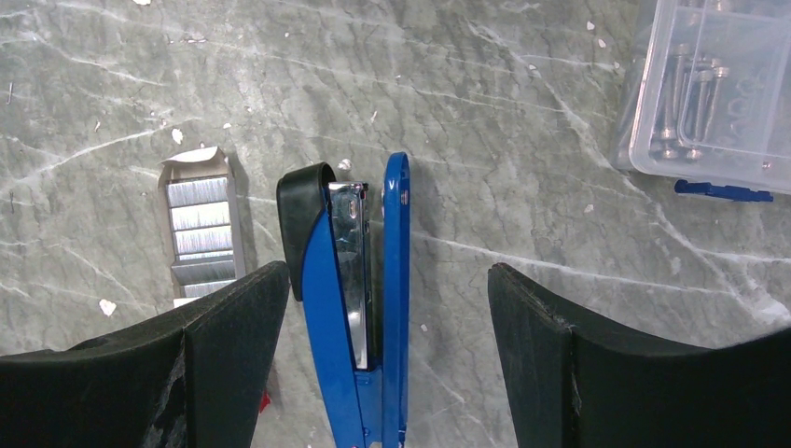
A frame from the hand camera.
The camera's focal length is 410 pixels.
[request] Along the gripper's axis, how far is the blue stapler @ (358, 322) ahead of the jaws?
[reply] approx. 8 millimeters
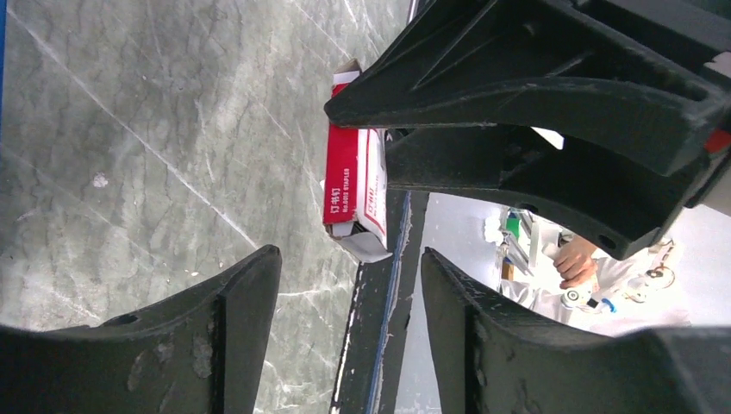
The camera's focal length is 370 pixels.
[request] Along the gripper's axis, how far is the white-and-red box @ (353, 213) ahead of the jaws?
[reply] approx. 6 millimeters
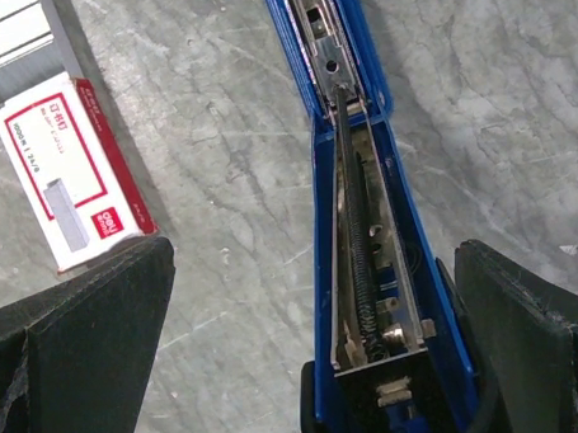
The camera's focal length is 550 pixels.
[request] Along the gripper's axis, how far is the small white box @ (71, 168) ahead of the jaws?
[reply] approx. 58 millimeters
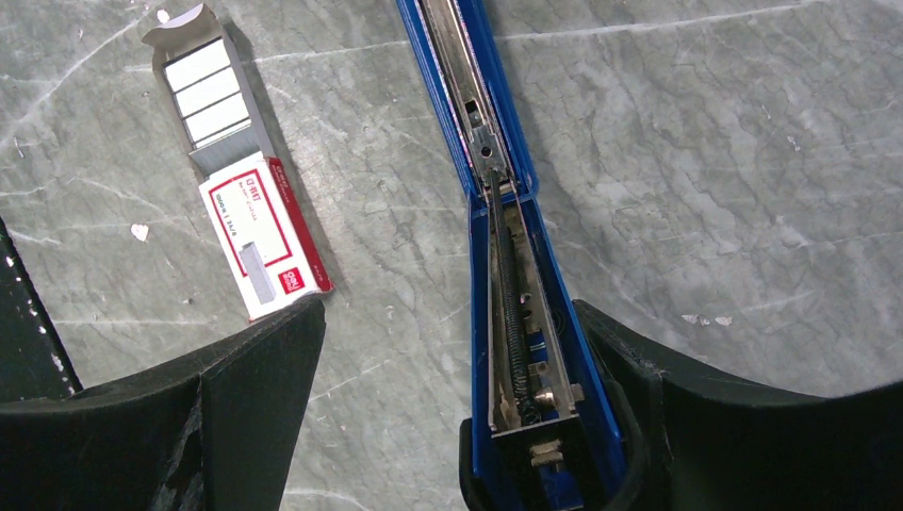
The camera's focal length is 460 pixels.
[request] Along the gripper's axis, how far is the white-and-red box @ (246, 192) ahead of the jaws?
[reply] approx. 72 millimeters
